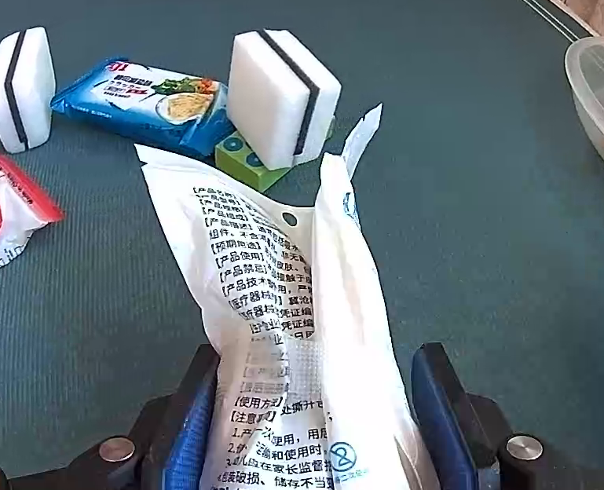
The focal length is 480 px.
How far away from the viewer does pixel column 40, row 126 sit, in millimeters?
Around 227 mm

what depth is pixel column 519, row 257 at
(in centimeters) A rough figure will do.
Around 22 cm

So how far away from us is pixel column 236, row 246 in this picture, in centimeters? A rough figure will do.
Around 11 cm

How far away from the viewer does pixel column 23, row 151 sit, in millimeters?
Around 233 mm

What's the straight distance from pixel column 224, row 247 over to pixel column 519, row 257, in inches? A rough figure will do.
Around 7 in

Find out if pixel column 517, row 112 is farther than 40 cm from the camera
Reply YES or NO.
NO

